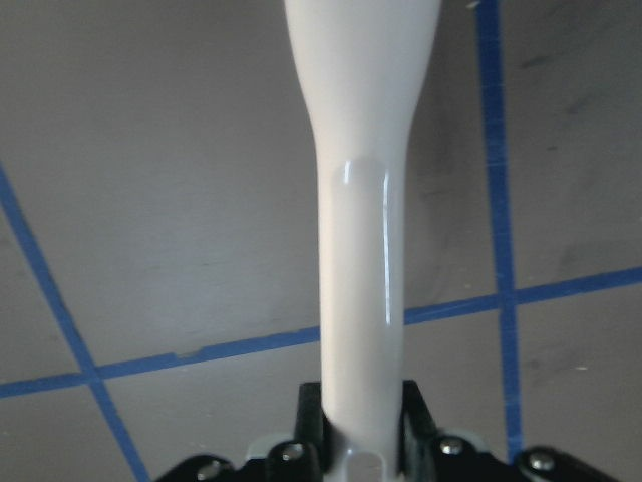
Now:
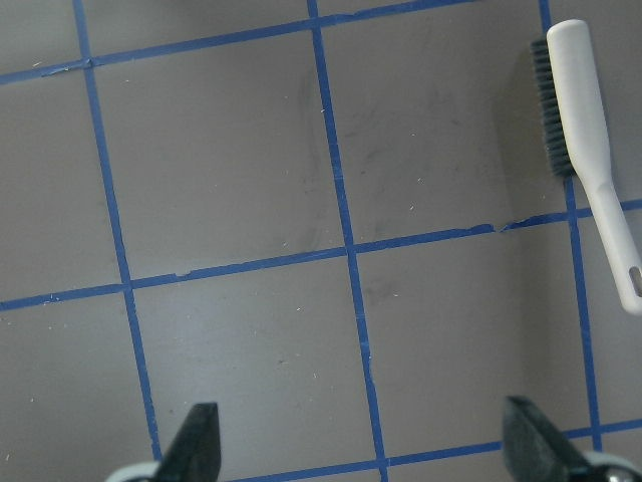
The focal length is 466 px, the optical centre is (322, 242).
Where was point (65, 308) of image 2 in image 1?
[0, 408]
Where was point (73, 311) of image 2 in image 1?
[15, 412]
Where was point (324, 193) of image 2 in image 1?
[462, 197]
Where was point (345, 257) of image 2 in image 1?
[496, 312]
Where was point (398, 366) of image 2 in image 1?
hidden
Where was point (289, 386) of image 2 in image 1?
out of view
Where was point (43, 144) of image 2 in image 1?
out of view
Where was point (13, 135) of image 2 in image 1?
out of view
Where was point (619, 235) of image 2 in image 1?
out of view
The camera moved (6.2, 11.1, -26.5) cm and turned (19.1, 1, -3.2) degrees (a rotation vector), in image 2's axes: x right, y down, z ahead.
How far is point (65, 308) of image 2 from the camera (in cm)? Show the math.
Same point in image 1: (0, 408)
Lens distortion: small
With the camera's turn undone = (0, 408) rotated by (-19.1, -1, 3.2) degrees = (-94, 595)
Disparity in y = 595 − 308 = 287 px
Pixels from centre = 595 − 242 = 353 px
Depth = (focal length × move down − pixels from centre × move ahead) ÷ disparity = (466 × 11.1 − 353 × (-26.5)) ÷ 287 = (5172.6 − (-9354.5)) ÷ 287 = 14527.1 ÷ 287 = 50.6 cm
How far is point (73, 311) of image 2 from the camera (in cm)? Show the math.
Same point in image 1: (15, 412)
Lens distortion: small
With the camera's turn undone = (15, 412) rotated by (-19.1, -1, 3.2) degrees = (-77, 602)
Disparity in y = 602 − 311 = 291 px
Pixels from centre = 602 − 242 = 360 px
Depth = (focal length × move down − pixels from centre × move ahead) ÷ disparity = (466 × 11.1 − 360 × (-26.5)) ÷ 291 = (5172.6 − (-9540)) ÷ 291 = 14712.6 ÷ 291 = 50.6 cm
